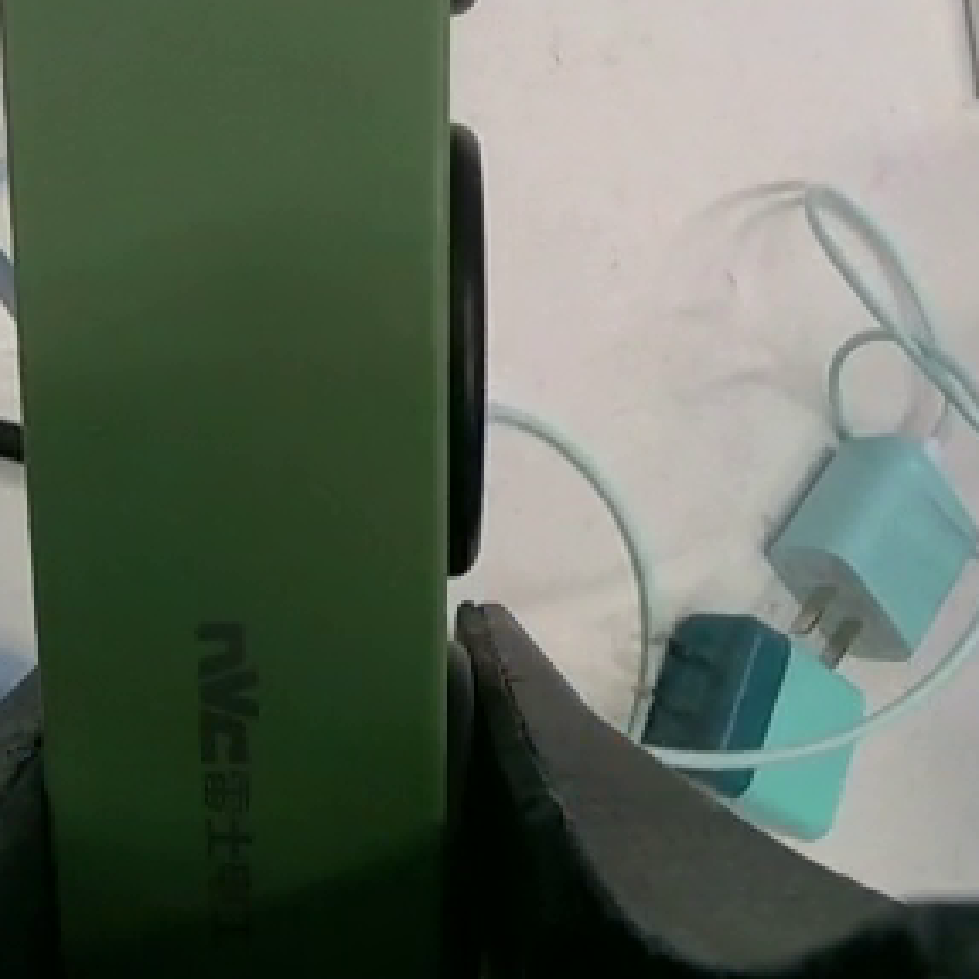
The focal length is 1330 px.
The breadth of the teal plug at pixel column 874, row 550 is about 4.3 cm.
